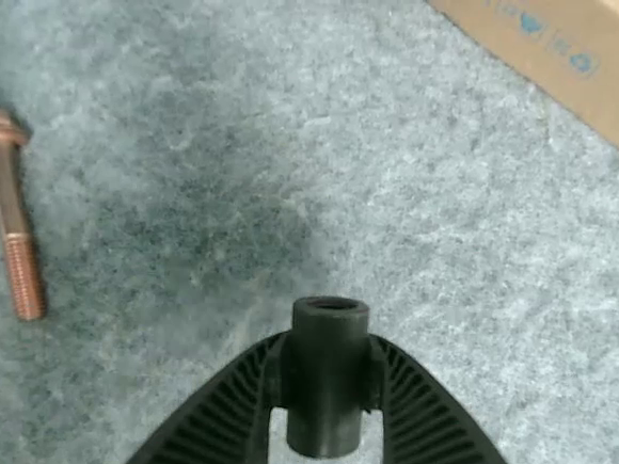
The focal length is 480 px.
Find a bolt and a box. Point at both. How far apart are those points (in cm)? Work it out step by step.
Bolt: pixel (19, 228), depth ~ 16.9 cm
Box: pixel (576, 54), depth ~ 16.7 cm
Difference across the image ~ 20.3 cm
Depth difference = 16.9 - 16.7 = 0.2 cm
Straight-line distance = sqrt(difference across the image**2 + depth difference**2) = sqrt(20.3**2 + 0.2**2) = 20.3 cm
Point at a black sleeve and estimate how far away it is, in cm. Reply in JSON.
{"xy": [329, 387], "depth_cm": 11.2}
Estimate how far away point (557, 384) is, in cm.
17.4
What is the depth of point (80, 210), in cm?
17.6
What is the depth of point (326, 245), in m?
0.179
